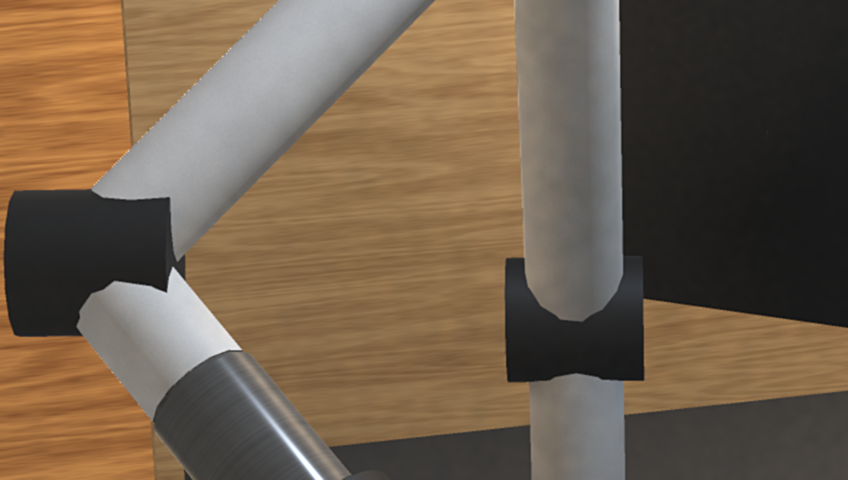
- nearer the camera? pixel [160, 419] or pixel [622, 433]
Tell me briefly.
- Pixel [160, 419].
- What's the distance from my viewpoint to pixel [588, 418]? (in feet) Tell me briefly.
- I'd estimate 5.1 feet.
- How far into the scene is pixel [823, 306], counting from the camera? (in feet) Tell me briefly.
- 5.3 feet.
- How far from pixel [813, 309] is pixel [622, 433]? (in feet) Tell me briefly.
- Estimated: 0.4 feet.
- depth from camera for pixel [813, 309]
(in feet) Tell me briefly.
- About 5.3 feet from the camera.
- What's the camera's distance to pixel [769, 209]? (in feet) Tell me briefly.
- About 5.3 feet from the camera.
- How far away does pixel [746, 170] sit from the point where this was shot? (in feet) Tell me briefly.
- Looks like 5.3 feet.
